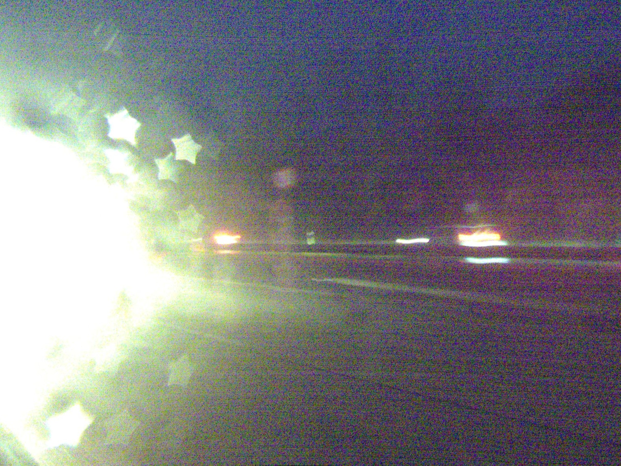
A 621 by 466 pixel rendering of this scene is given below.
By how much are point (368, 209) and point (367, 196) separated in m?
3.35

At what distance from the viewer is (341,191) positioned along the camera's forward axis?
32.7m

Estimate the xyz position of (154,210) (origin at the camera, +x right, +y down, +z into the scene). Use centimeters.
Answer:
(-2333, -321, 5728)

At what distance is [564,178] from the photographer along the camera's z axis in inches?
911

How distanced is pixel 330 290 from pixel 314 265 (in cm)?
100

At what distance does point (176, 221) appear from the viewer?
161 feet

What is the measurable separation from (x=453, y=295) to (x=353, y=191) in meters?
24.7

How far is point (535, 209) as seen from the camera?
24.3m

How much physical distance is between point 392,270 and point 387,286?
1.60ft

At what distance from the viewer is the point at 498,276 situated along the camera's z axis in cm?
807

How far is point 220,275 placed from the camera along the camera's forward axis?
13.4 meters

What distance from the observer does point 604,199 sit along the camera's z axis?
21.6 m

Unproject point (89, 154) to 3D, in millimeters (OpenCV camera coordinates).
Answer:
(-41402, -14250, 71300)

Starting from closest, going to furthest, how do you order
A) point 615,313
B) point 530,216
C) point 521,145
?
point 615,313, point 530,216, point 521,145

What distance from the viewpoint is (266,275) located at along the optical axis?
1279 cm

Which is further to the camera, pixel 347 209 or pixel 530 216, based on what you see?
pixel 347 209

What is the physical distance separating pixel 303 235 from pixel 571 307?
26151 millimetres

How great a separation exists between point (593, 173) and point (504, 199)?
4852 millimetres

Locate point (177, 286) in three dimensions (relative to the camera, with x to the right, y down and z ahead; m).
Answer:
(-3.98, 1.57, 11.48)

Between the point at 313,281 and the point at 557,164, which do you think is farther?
the point at 557,164

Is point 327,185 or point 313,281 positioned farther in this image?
point 327,185

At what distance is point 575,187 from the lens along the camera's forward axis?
23057mm

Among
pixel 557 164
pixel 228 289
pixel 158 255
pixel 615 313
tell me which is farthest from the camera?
pixel 557 164
